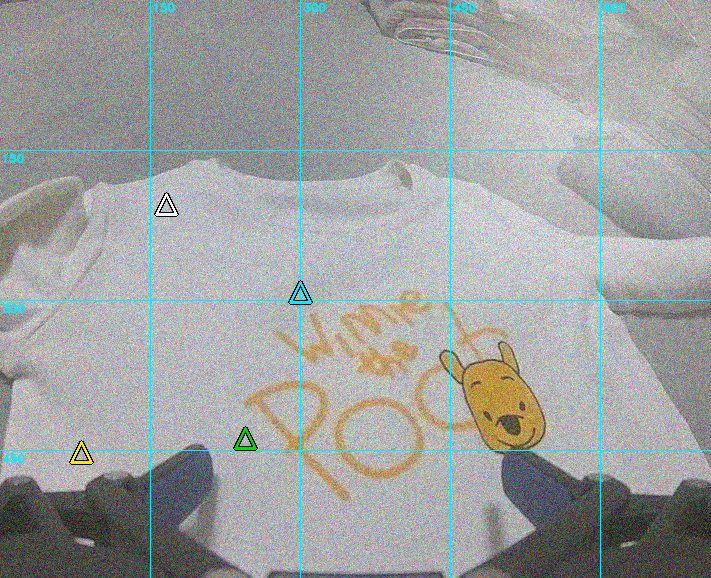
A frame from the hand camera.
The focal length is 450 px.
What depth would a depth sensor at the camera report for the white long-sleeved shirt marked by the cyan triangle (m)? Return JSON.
{"estimate_m": 0.219}
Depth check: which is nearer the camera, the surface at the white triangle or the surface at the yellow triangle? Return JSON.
{"estimate": "surface at the yellow triangle"}
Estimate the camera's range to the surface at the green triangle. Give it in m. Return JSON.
{"estimate_m": 0.159}
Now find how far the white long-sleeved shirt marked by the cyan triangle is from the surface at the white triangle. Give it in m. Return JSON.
{"estimate_m": 0.101}
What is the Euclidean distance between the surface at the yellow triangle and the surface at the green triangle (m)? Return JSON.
{"estimate_m": 0.064}
